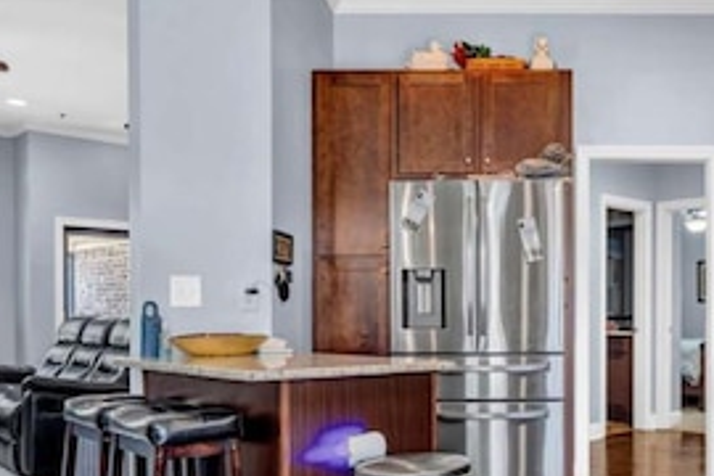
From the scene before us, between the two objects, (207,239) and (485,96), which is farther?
(485,96)

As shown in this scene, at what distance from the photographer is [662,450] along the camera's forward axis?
18.1ft

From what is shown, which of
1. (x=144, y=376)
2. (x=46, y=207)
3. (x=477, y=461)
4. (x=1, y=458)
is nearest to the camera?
(x=144, y=376)

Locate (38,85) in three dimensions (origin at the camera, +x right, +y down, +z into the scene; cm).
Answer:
(-266, -125, 751)

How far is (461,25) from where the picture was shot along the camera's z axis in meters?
4.85

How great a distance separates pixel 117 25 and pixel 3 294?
13.2 ft

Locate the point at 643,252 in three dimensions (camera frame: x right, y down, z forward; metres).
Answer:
(2.57, 0.13, 6.73)

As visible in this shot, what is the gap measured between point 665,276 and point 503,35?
9.97 feet

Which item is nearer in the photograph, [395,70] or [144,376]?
[144,376]

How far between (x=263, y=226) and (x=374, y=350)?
1085mm

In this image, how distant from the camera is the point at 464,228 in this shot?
4.00 meters

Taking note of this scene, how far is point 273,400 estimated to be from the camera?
2360 mm

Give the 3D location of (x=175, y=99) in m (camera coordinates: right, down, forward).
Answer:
(-0.69, -0.53, 3.39)

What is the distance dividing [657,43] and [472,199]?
170cm

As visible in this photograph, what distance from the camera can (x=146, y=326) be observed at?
3.14 m

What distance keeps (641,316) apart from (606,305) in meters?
0.32

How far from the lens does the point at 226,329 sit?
3.38 metres

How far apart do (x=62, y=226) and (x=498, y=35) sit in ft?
18.6

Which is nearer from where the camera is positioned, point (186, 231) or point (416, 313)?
point (186, 231)

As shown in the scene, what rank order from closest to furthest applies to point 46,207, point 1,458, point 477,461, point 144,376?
point 144,376 < point 477,461 < point 1,458 < point 46,207

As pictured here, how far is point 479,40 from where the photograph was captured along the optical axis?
4.82 meters

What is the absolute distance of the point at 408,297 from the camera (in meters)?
4.07

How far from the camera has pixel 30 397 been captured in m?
5.26
